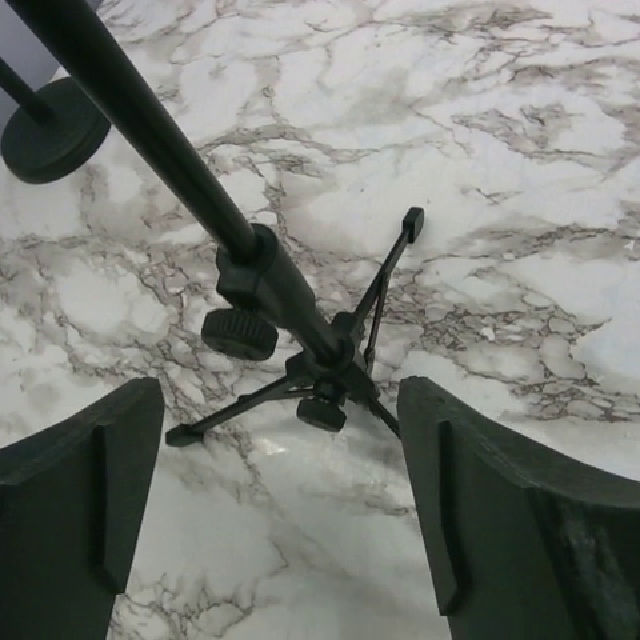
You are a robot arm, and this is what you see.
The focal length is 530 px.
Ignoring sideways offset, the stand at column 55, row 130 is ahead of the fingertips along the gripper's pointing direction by 33.2 cm.
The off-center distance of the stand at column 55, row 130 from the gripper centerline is 20.1 cm left.
